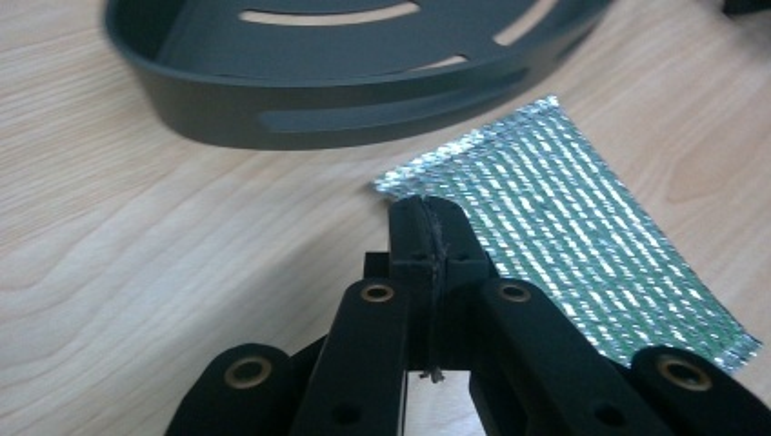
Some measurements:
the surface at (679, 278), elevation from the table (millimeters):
0
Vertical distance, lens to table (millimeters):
147
